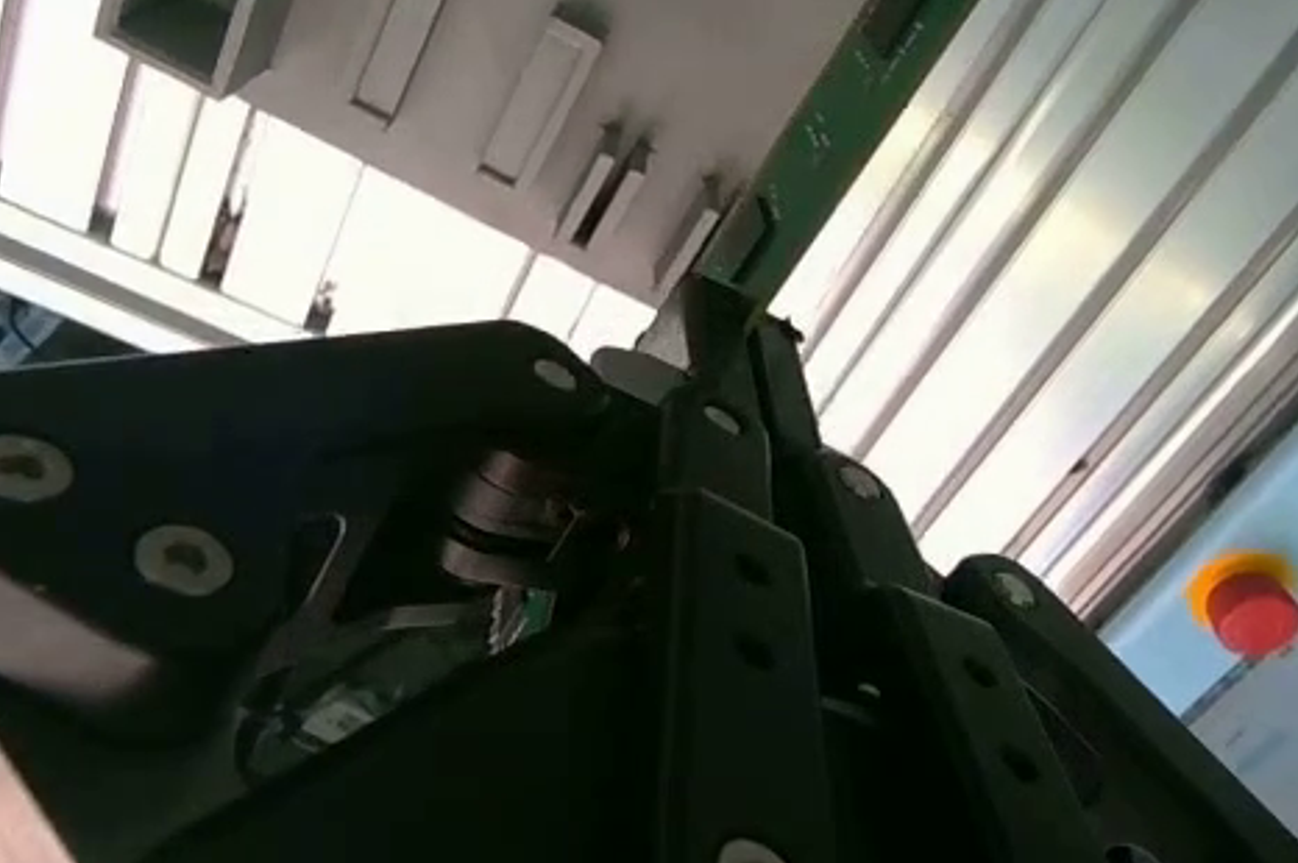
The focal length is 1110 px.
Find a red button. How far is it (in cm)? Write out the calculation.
Location: (1254, 616)
Endpoints: (1229, 577), (1278, 651)
Size in pixels = √((1278 - 1229)² + (651 - 577)²) = 89 px
True size ≈ 3.0 cm
Depth = focal length × true size / size in pixels = 1110 × 3.0 / 89 = 37.4 cm
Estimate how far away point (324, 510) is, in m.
0.10
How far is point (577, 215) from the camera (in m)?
0.34
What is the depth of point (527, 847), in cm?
6.9
